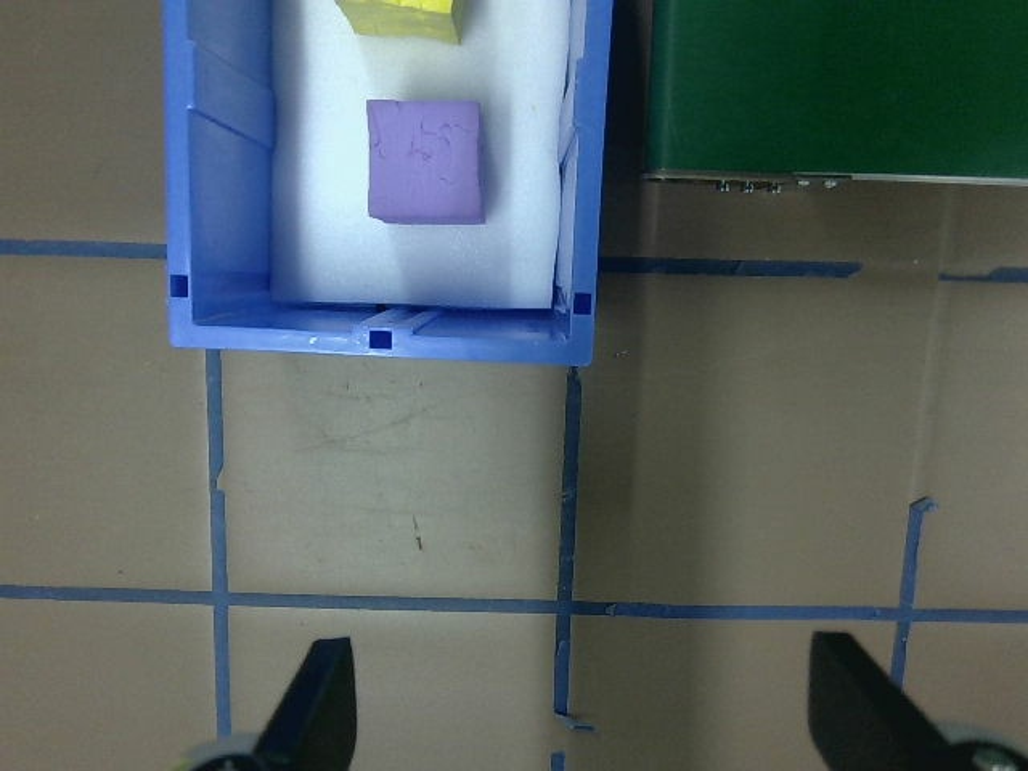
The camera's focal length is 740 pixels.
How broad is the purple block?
58 mm.
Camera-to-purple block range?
384 mm.
